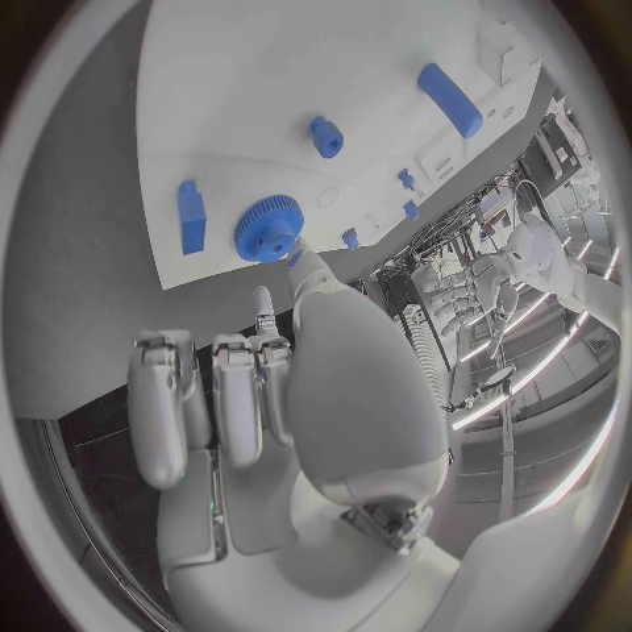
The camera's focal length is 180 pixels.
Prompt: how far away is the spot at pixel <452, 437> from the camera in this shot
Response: 73.8 inches.

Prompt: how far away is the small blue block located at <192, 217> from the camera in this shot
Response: 2.7 inches.

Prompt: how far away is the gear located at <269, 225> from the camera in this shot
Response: 4.9 inches.

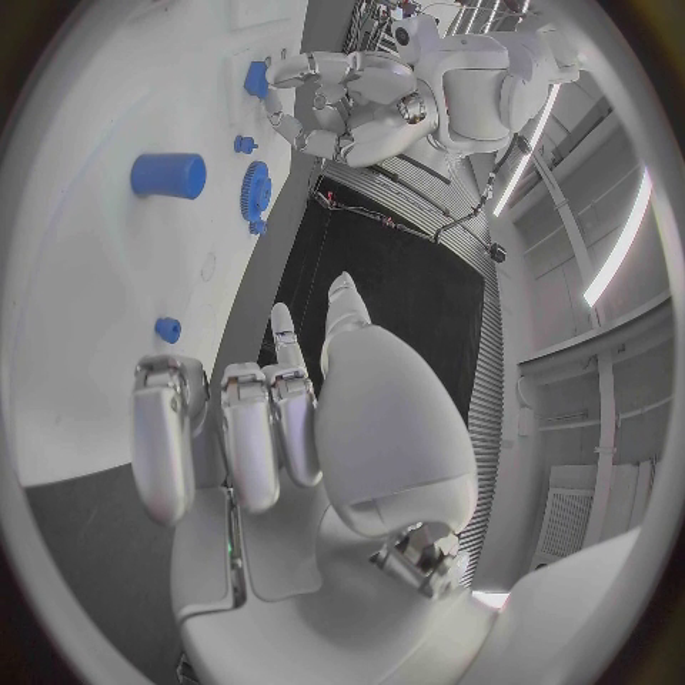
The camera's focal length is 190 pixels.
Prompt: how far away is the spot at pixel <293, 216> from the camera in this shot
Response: 19.1 inches.

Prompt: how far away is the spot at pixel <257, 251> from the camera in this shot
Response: 11.5 inches.

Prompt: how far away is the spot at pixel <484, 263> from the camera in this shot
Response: 56.9 inches.

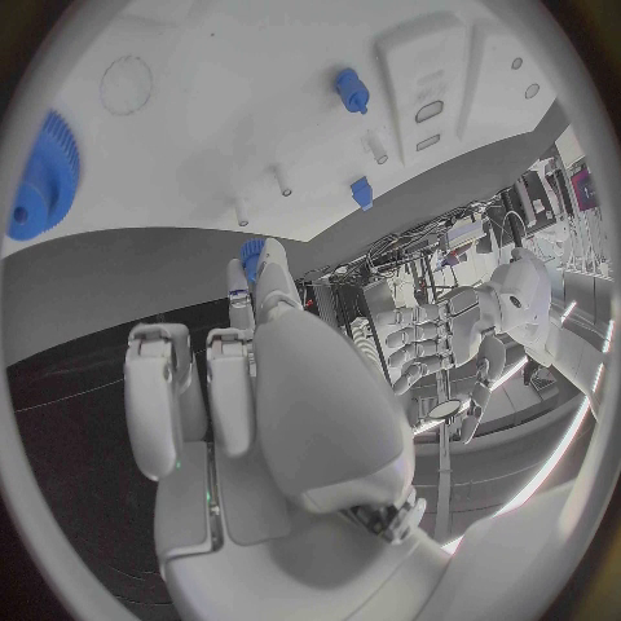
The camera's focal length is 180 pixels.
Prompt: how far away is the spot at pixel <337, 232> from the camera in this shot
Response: 11.6 inches.

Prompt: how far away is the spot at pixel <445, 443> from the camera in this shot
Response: 75.1 inches.

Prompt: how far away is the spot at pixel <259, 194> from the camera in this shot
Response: 5.0 inches.

